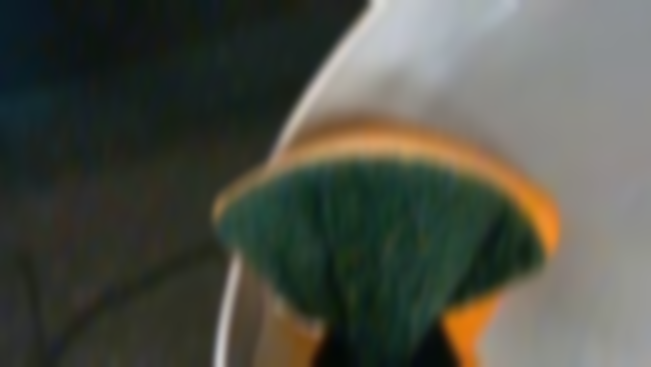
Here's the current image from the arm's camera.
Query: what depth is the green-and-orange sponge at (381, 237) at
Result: ~8.1 cm.
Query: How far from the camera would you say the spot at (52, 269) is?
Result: ~12.5 cm.
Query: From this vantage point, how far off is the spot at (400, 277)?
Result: ~8.0 cm.
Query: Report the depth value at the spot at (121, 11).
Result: ~12.8 cm.
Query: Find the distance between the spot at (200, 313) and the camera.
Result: ~12.0 cm.
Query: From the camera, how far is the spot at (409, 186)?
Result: ~8.0 cm.
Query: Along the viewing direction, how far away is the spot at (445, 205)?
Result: ~8.0 cm.
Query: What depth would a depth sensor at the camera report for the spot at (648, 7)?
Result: ~9.7 cm.
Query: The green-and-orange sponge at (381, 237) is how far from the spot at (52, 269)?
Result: ~7.7 cm.
